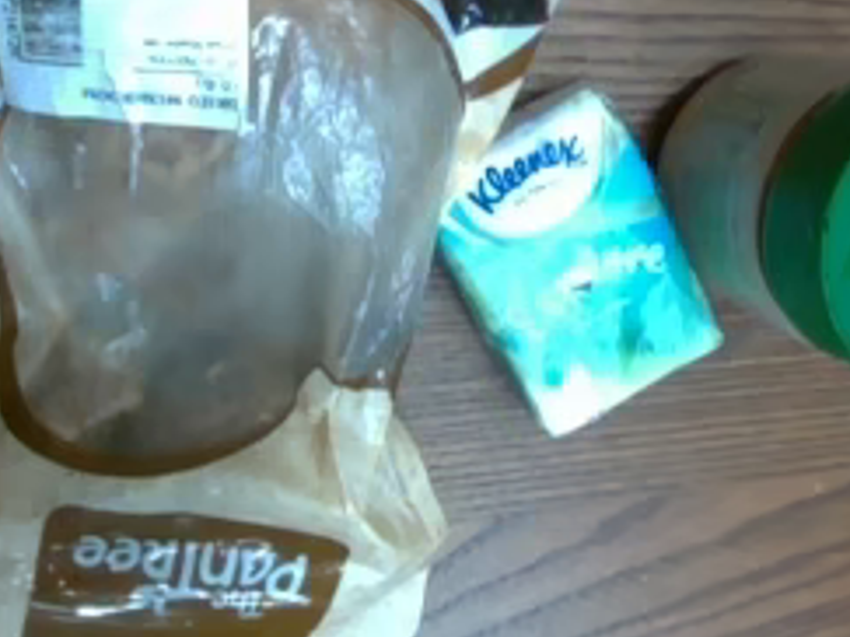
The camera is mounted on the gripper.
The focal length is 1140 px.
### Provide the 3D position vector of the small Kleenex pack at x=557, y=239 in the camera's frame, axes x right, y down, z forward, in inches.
(1.2, -0.5, 10.8)

